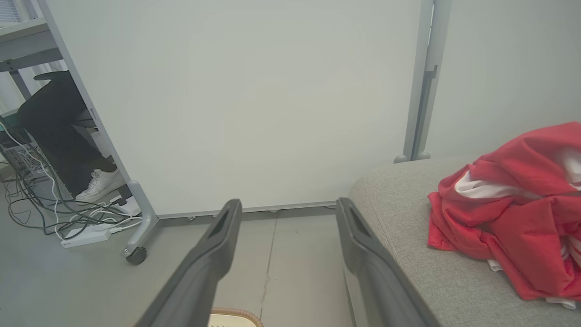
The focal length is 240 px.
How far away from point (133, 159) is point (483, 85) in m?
1.142

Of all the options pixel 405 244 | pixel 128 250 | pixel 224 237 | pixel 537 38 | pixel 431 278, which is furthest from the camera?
pixel 128 250

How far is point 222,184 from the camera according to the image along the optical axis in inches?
33.54

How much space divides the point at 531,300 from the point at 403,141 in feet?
2.037

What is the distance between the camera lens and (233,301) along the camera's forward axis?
63.3 cm

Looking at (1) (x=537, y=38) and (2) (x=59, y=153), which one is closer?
(1) (x=537, y=38)

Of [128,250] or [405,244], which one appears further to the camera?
[128,250]

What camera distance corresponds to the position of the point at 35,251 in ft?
2.991

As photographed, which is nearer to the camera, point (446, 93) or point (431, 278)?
point (431, 278)

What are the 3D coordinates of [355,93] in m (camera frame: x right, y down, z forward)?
(0.192, -0.204, 0.714)

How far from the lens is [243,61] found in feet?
2.212

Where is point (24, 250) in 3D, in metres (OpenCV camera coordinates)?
(-1.176, 0.378, 0.925)

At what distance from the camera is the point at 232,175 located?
835mm

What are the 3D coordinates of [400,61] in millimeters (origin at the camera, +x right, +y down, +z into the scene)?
(303, -280, 675)

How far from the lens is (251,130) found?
0.762 metres

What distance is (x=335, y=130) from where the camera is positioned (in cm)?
76.3

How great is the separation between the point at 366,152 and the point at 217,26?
573 mm

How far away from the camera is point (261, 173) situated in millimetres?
831

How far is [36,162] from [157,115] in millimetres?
1042

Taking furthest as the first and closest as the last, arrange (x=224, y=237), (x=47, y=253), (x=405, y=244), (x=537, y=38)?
(x=47, y=253), (x=537, y=38), (x=405, y=244), (x=224, y=237)

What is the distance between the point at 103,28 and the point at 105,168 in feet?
3.201

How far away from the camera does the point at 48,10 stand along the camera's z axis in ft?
2.007

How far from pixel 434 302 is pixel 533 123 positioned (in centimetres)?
83.3
